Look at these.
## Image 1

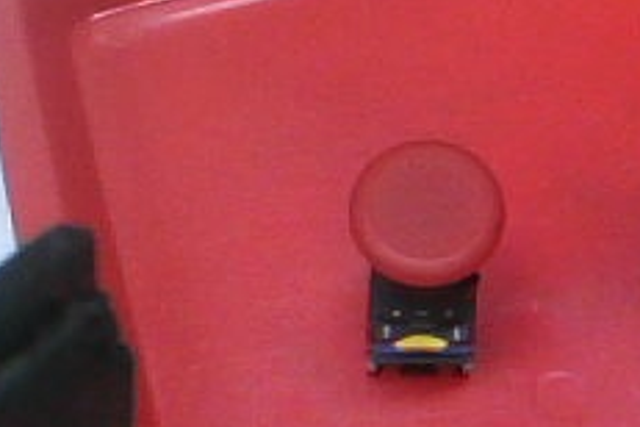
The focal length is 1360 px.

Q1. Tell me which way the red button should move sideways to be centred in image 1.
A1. Left

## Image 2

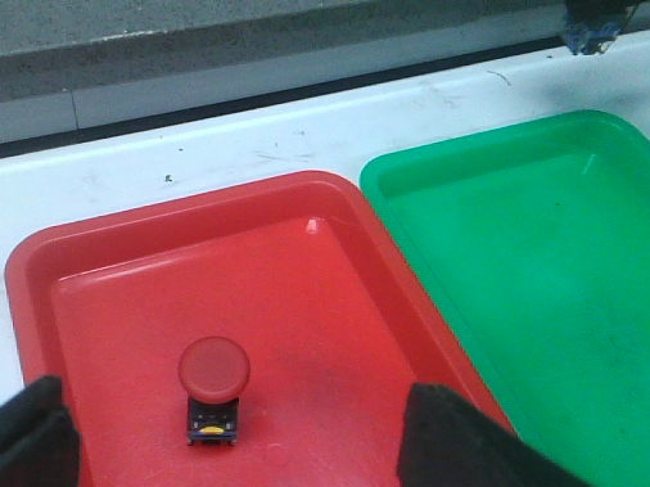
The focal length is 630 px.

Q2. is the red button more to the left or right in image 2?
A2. Left

